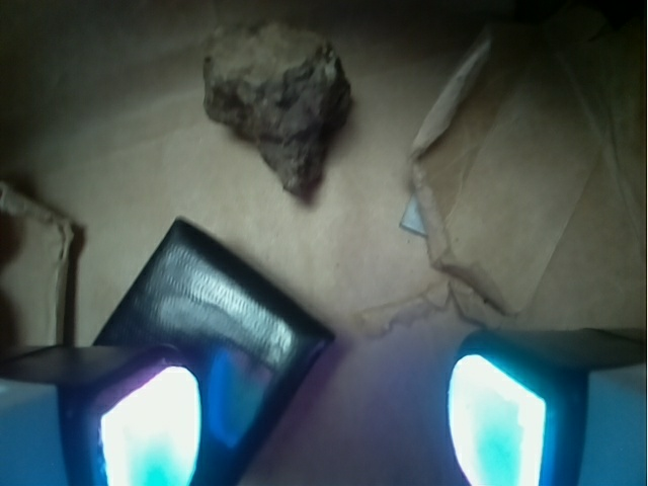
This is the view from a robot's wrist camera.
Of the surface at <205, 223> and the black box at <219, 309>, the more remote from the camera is the surface at <205, 223>.
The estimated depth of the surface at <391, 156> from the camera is 90 mm.
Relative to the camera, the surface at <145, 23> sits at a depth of 87 mm.
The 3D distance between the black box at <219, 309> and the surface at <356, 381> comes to 40 mm.
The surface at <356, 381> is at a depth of 82 mm.
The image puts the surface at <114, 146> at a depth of 96 mm.
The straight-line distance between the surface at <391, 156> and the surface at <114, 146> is 80 mm.
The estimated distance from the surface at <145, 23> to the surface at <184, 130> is 31 mm.
